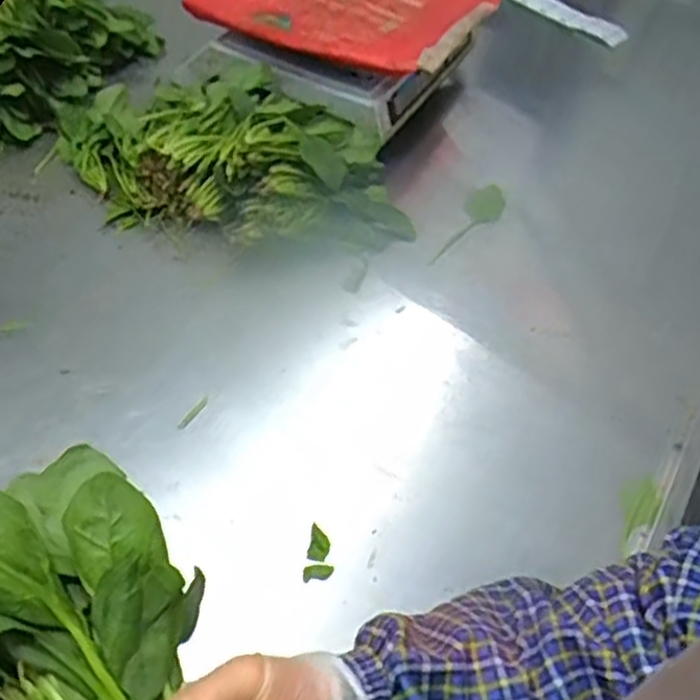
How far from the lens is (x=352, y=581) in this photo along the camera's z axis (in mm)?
573

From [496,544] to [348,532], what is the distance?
0.13 m

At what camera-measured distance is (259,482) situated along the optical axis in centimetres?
61.8

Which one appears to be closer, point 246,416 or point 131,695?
point 131,695

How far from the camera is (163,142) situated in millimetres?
794

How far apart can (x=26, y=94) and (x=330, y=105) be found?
1.179 ft

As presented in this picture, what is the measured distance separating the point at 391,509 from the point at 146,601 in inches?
13.56

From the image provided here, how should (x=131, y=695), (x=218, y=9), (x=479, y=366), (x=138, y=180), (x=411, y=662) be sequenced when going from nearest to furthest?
(x=131, y=695) < (x=411, y=662) < (x=479, y=366) < (x=138, y=180) < (x=218, y=9)

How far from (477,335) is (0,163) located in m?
0.58

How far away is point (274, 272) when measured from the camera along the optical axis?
778 millimetres

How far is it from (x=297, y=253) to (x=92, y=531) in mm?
521

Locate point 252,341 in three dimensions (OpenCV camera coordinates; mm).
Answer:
(-96, -9, 729)

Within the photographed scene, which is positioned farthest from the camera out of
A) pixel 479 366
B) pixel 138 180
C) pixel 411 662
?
pixel 138 180

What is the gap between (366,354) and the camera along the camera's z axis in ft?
2.41

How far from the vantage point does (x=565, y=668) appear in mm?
347

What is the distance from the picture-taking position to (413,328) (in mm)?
760

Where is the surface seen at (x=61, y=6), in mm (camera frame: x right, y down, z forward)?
(-370, -440, 954)

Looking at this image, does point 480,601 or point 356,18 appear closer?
point 480,601

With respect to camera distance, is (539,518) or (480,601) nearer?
(480,601)

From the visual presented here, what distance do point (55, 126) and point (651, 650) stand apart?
0.85 metres

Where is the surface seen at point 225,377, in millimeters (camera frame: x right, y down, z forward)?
(-116, 26, 690)

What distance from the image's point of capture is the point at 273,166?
78.8cm

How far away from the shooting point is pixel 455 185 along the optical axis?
43.47 inches
